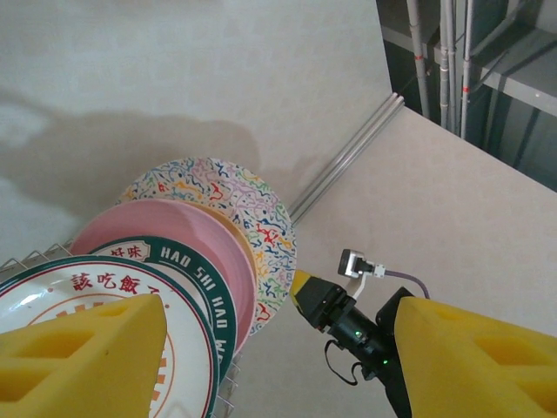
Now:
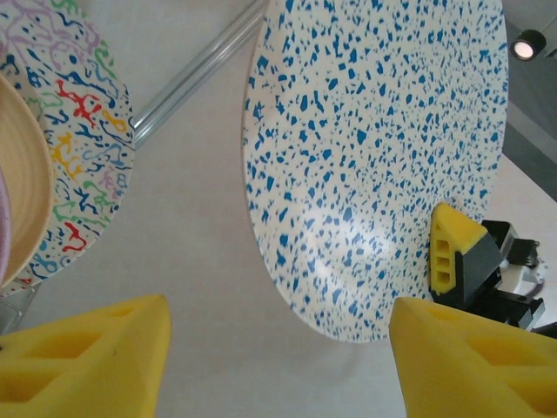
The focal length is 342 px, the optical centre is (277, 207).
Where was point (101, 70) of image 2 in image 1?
[278, 216]
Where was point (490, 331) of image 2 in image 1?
on the gripper
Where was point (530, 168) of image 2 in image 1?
out of view
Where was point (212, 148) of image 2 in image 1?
[336, 241]
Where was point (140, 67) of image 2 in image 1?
[282, 188]
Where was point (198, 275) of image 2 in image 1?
[330, 348]
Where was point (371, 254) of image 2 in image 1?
hidden
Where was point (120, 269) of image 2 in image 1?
[267, 341]
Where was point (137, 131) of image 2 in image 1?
hidden
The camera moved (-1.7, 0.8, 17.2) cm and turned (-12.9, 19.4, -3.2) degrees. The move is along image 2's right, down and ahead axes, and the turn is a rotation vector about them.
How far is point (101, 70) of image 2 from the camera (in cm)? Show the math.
Match in image 1: (278, 216)
Lens distortion: small
Without the rotation = (278, 216) rotated by (12.9, -19.4, 3.2) degrees = (158, 132)
Disparity in y = 132 - 70 = 62 px
Pixels from centre = 132 - 207 = -75 px
Depth = (focal length * move down - pixels from centre * move ahead) / disparity = (342 * 0.8 - (-75) * 17.2) / 62 = (273.6 - (-1290)) / 62 = 1563.6 / 62 = 25.2 cm
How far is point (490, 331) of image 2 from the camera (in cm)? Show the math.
Match in image 1: it moves with the camera, so can't triangulate
Depth ≈ 7.1 cm
